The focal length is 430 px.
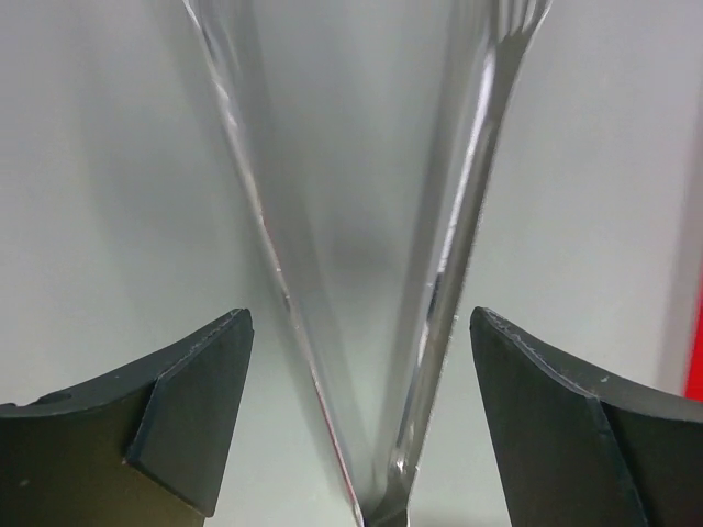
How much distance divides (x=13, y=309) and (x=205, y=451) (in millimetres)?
105

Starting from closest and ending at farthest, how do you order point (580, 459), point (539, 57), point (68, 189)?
point (580, 459)
point (68, 189)
point (539, 57)

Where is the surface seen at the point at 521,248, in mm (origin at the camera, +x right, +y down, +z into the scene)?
(75, -7, 196)

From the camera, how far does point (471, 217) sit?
0.19 metres

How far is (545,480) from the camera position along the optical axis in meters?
0.09

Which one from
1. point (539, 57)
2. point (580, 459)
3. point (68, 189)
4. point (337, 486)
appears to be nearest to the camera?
point (580, 459)

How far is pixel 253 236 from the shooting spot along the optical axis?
16.9 cm

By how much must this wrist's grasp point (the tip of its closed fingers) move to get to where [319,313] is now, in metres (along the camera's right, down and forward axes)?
(-0.017, 0.002, 0.033)

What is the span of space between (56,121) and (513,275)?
0.628ft

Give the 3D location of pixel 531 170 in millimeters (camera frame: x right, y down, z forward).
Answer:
(77, -41, 189)

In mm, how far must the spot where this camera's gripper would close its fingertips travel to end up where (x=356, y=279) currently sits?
35

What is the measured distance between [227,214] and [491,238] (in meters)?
0.11

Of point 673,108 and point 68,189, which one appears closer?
point 68,189

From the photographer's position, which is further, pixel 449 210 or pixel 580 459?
pixel 449 210

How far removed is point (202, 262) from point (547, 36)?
169mm

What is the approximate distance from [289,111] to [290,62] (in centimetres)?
1.8

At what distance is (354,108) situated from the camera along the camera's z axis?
0.17 metres

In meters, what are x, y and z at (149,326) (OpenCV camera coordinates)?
(-0.081, 0.025, 0.168)

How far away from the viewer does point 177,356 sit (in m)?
0.10

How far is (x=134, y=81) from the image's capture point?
149 mm

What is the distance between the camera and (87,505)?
0.07 metres

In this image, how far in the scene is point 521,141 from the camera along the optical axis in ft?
0.61

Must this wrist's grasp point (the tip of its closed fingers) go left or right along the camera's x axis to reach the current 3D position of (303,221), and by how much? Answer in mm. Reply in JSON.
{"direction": "left", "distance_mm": 22}

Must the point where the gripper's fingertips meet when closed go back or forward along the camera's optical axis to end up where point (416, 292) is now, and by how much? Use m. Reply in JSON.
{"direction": "forward", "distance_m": 0.040}

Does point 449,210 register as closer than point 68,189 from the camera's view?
No

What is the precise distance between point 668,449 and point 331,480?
0.574 feet

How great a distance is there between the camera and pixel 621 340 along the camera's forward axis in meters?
0.22
